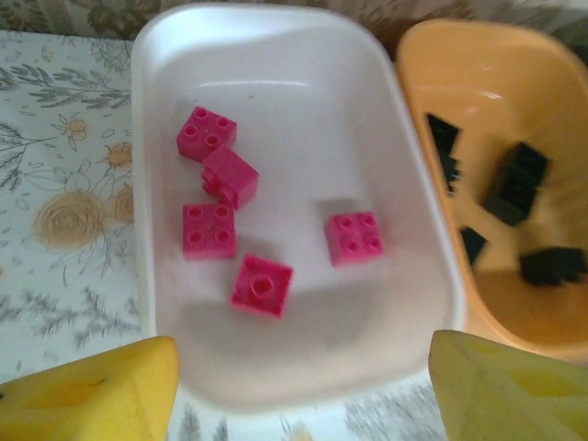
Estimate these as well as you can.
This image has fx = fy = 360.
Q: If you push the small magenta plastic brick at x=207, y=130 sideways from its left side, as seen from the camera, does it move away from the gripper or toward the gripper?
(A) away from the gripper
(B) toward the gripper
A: (B)
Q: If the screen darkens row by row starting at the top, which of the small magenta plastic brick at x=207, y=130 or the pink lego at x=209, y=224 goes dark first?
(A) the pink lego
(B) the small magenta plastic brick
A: (B)
